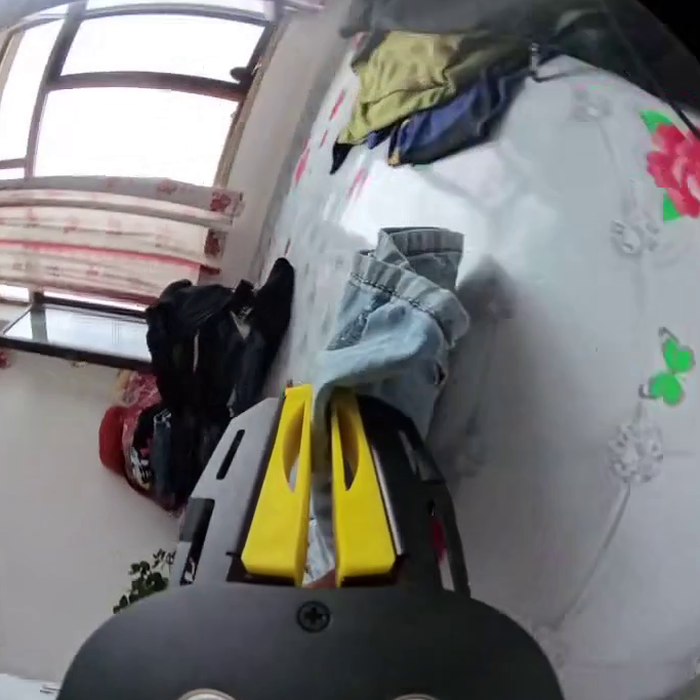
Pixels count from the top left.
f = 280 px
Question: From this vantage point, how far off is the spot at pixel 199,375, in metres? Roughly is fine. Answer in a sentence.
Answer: The depth is 0.8 metres.

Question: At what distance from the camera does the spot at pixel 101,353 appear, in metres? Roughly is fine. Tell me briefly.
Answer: Estimated at 1.4 metres.

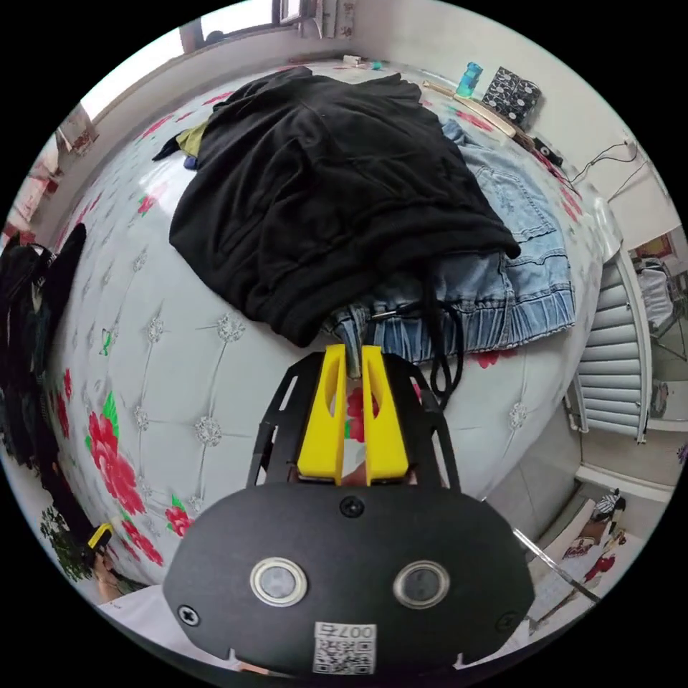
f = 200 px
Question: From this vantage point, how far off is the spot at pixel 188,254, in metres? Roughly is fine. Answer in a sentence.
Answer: The depth is 0.3 metres.

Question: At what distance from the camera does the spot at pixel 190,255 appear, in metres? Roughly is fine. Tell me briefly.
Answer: Estimated at 0.3 metres.

